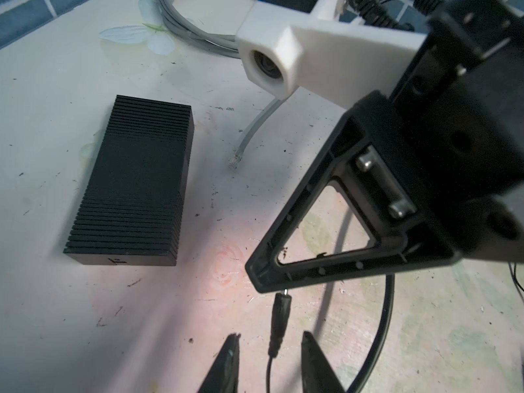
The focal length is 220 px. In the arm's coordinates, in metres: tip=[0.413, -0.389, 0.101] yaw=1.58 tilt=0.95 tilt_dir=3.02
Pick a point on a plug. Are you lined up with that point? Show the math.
Plug: at (280, 317)
Going straight down, the gripper lands at: (244, 339)
Gap right in the picture ≈ 0.006 m
Gap up in the picture ≈ 0.010 m
Picture right, in the arm's axes = (cos(yaw), sin(yaw)) = (cos(1.58), sin(1.58)) = (-0.009, 1.000)
Picture up, in the arm's axes = (-sin(yaw), cos(yaw)) = (-1.000, -0.009)
Move = gap right × picture right + gap up × picture up = 0.006 × (-0.009, 1.000) + 0.010 × (-1.000, -0.009) = (-0.010, 0.006) m
Goal = tip + move = (0.413, -0.389) + (-0.010, 0.006) = (0.403, -0.383) m
Distance to move = √((-0.010)² + 0.006²) = 0.012 m
Lined up (within 0.02 m)? 0.012 < 0.02, so yes
